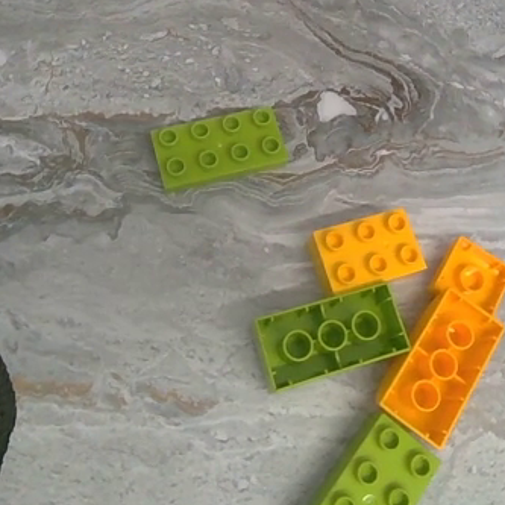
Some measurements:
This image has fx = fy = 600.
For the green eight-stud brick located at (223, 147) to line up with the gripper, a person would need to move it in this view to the right.
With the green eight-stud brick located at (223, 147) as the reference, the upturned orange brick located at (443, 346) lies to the right in the picture.
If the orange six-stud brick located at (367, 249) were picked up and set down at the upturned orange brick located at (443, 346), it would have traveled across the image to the right.
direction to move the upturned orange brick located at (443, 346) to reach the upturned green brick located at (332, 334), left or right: left
